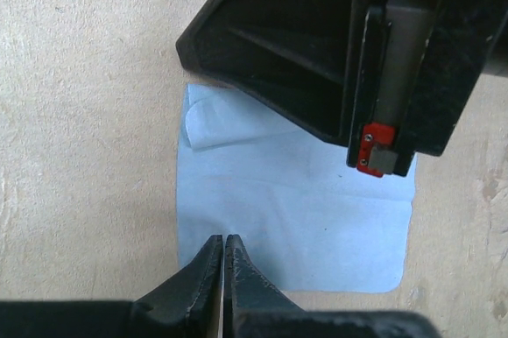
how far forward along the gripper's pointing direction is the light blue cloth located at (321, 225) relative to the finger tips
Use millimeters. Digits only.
20
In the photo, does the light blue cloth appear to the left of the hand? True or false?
false
